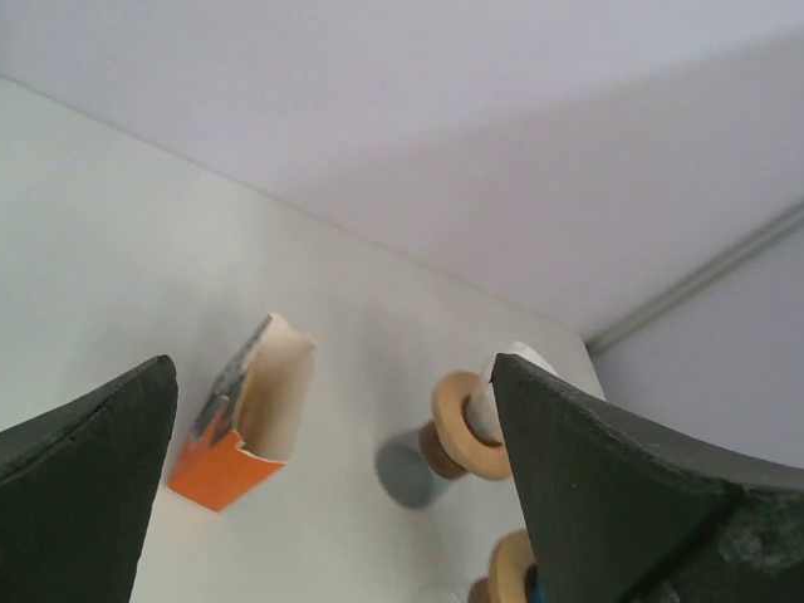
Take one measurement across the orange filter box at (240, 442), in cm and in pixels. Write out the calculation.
Actual size ≈ 18.0 cm
Opposite edges: (207, 508), (297, 332)
Size in pixels = √((297 − 207)² + (508 − 332)²) = 198 px
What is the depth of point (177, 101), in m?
0.713
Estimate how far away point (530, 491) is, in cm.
12.2
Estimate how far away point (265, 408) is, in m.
0.518
